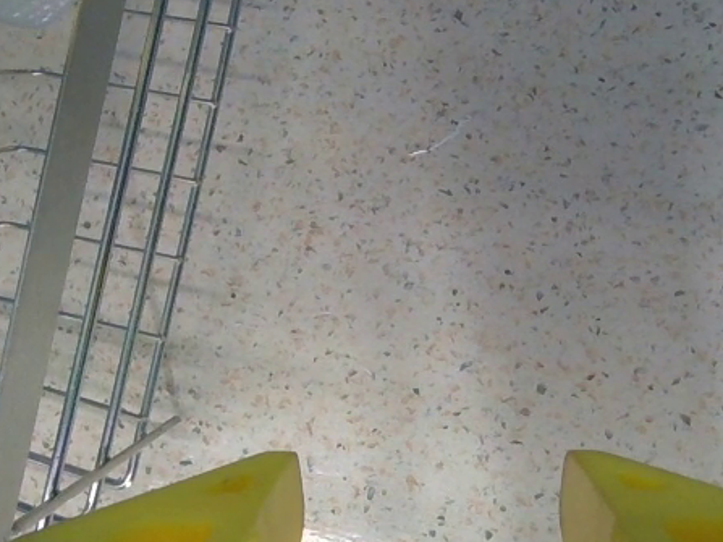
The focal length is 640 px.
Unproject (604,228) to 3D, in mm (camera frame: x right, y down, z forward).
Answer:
(87, -15, 221)

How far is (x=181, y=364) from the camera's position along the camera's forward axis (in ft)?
0.891

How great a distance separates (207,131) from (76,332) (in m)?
0.105

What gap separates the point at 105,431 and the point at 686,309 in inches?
7.92

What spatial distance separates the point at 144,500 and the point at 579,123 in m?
0.197

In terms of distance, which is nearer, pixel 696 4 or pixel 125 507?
pixel 125 507

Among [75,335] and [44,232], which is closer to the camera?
[44,232]

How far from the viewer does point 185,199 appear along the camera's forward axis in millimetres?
272

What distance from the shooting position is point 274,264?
25.9cm

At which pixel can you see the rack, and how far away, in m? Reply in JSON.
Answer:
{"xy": [80, 193], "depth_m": 0.163}

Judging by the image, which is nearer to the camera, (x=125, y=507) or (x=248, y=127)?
(x=125, y=507)

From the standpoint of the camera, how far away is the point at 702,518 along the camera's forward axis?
2.66 inches

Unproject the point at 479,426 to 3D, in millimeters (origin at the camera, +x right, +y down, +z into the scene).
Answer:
(44, 57, 234)

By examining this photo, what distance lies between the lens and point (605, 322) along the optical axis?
22.0cm

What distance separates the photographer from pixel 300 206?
0.841ft

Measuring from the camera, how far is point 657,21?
215mm

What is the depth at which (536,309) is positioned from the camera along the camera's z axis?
8.97 inches

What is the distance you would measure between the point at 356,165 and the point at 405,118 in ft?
0.086
